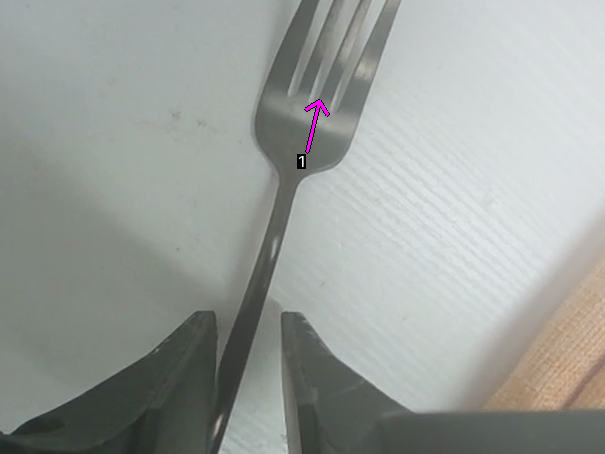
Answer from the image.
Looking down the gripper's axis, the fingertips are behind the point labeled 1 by 3.7 centimetres.
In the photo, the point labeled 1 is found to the right of the gripper.
